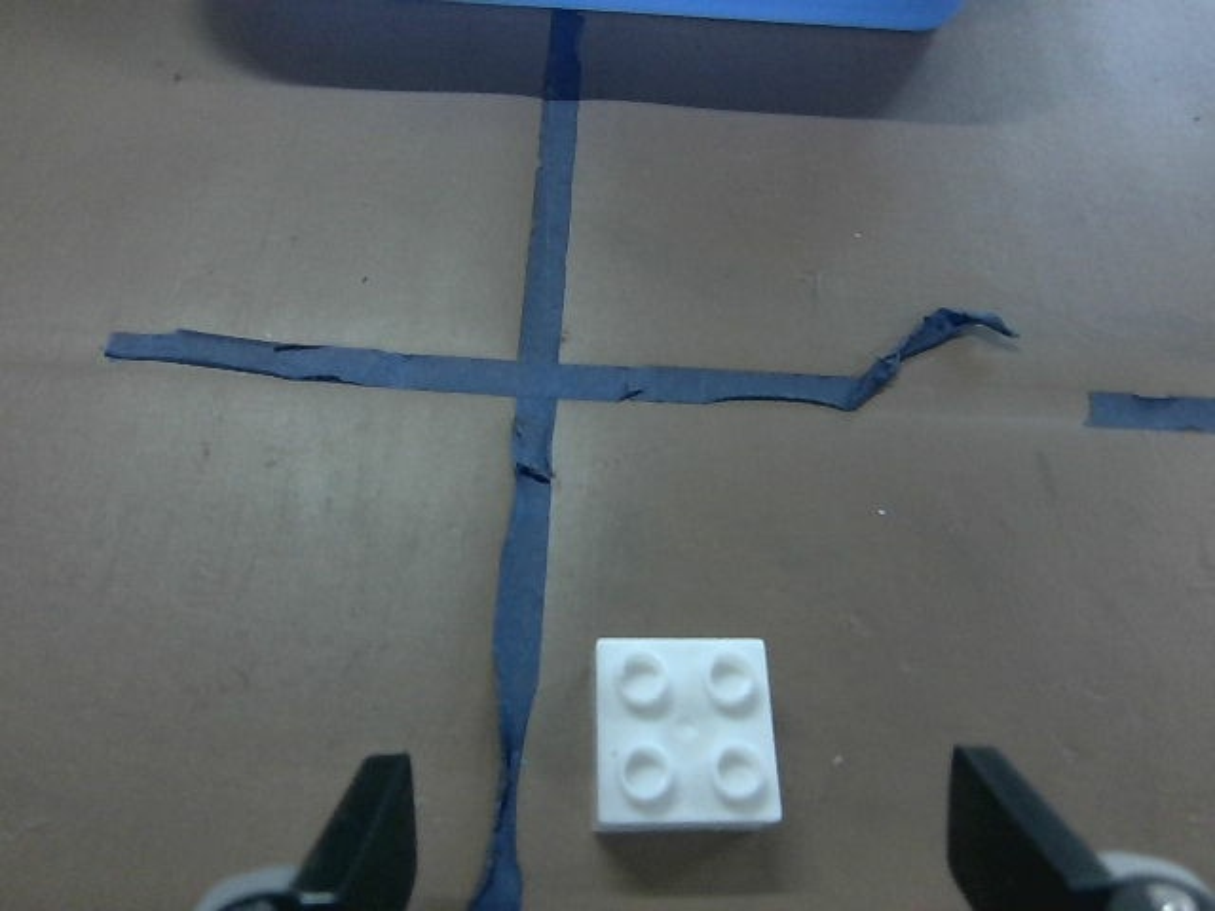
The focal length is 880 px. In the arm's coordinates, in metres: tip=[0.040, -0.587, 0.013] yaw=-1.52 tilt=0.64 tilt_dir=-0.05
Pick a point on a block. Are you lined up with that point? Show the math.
Block: at (686, 748)
Where the gripper would land if lowered straight down: (676, 773)
Offset right in the image ≈ 0.001 m
Offset up in the image ≈ 0.004 m
Image right, in the arm's axes = (cos(yaw), sin(yaw)) = (cos(-1.52), sin(-1.52)) = (0.051, -0.999)
Image up, in the arm's axes = (-sin(yaw), cos(yaw)) = (0.999, 0.051)
Move = offset right × image right + offset up × image up = 0.001 × (0.051, -0.999) + 0.004 × (0.999, 0.051) = (0.004, -0.001) m
Goal = tip + move = (0.040, -0.587) + (0.004, -0.001) = (0.044, -0.588) m
Length of the move = √(0.004² + (-0.001)²) = 0.004 m
Lined up (within 0.02 m)? 0.004 < 0.02, so yes
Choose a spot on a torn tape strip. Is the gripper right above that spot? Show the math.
Torn tape strip: at (1111, 409)
Where the gripper would land if lowered straight down: (676, 773)
Offset right in the image ≈ 0.114 m
Offset up in the image ≈ 0.088 m
Image right, in the arm's axes = (cos(yaw), sin(yaw)) = (cos(-1.52), sin(-1.52)) = (0.051, -0.999)
Image up, in the arm's axes = (-sin(yaw), cos(yaw)) = (0.999, 0.051)
Move = offset right × image right + offset up × image up = 0.114 × (0.051, -0.999) + 0.088 × (0.999, 0.051) = (0.094, -0.109) m
Goal = tip + move = (0.040, -0.587) + (0.094, -0.109) = (0.134, -0.696) m
Length of the move = √(0.094² + (-0.109)²) = 0.144 m
Lined up (within 0.02 m)? 0.144 ≥ 0.02, so no
